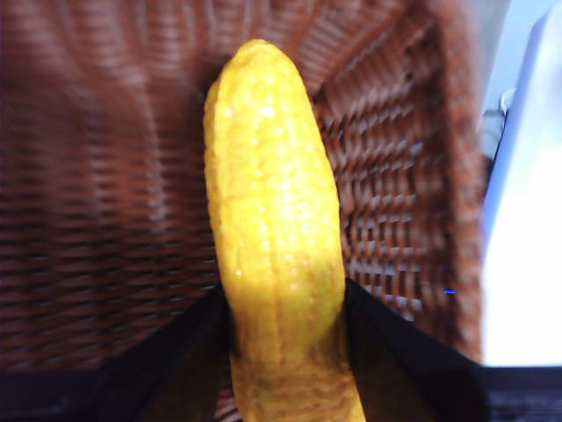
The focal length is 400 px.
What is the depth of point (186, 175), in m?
0.179
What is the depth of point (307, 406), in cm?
11.0
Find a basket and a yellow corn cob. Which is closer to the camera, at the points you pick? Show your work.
Basket: pixel (106, 194), depth ≈ 17.0 cm
Yellow corn cob: pixel (273, 229), depth ≈ 10.7 cm
Comparison: 10.7 < 17.0
Answer: yellow corn cob
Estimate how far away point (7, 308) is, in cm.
15.3
